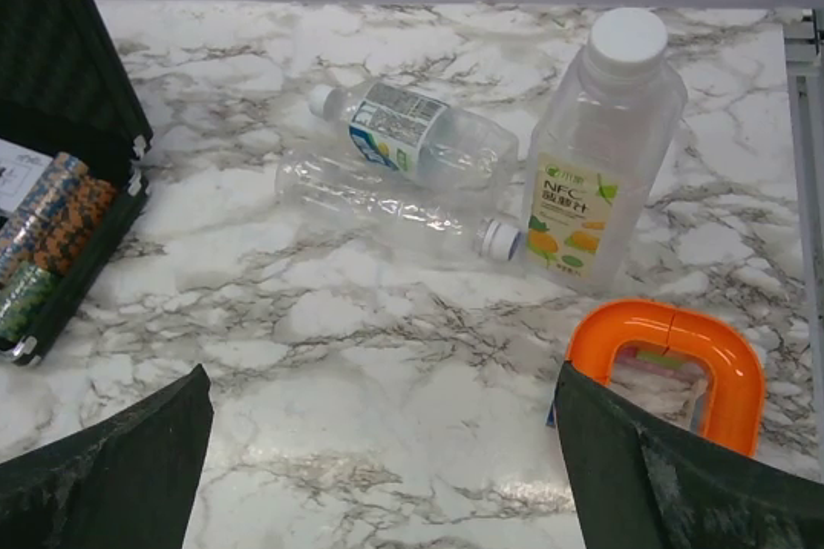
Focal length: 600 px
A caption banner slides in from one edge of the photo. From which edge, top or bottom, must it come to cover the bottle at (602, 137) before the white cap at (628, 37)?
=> bottom
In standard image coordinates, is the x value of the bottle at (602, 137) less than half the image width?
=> no
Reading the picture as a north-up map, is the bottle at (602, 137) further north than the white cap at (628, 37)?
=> no
